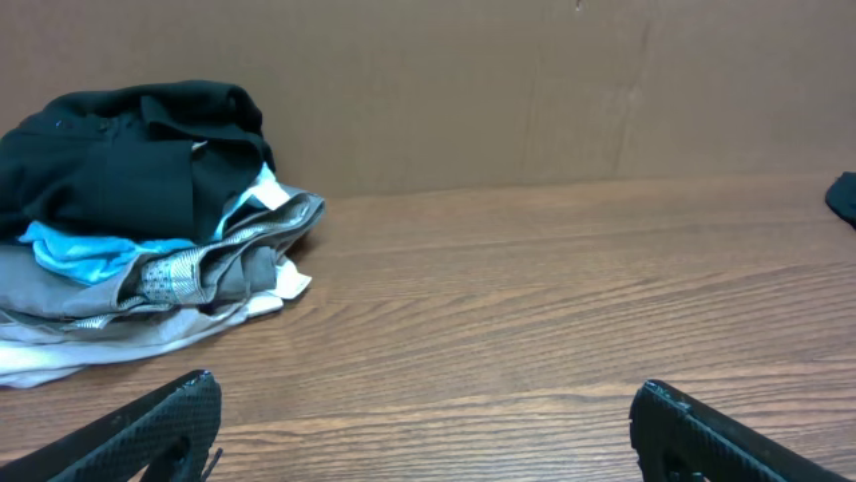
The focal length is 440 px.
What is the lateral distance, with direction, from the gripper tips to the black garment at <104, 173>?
Estimate: 23.0 cm left.
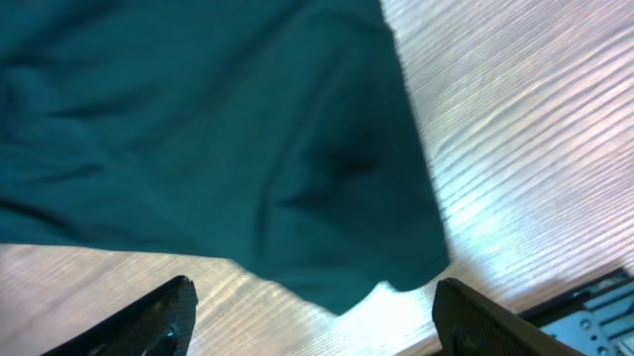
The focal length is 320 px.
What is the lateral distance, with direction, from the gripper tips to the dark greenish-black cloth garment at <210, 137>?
Estimate: 9.6 cm left.
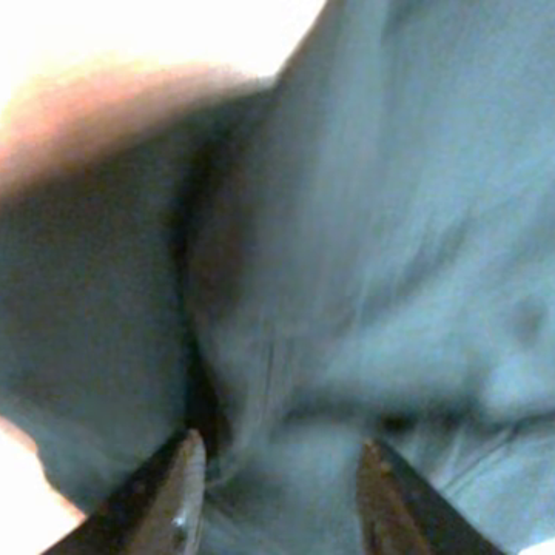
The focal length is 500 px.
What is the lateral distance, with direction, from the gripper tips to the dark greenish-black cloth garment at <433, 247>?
Estimate: 5.2 cm right.
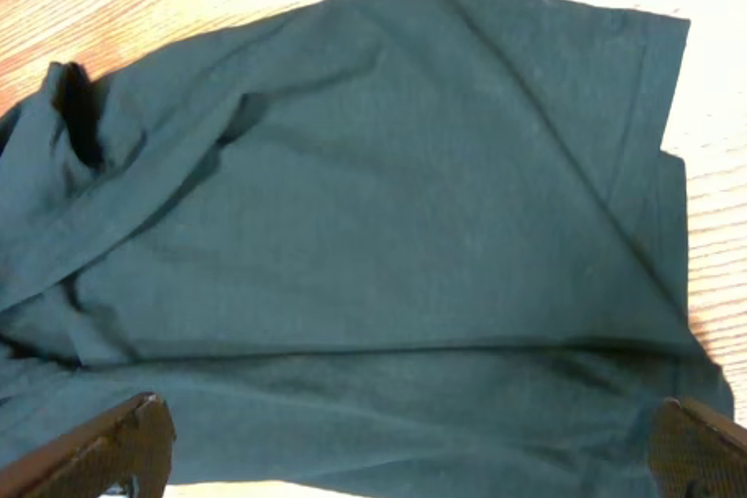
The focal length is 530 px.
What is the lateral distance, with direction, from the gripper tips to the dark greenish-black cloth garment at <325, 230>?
Estimate: 5.4 cm left.
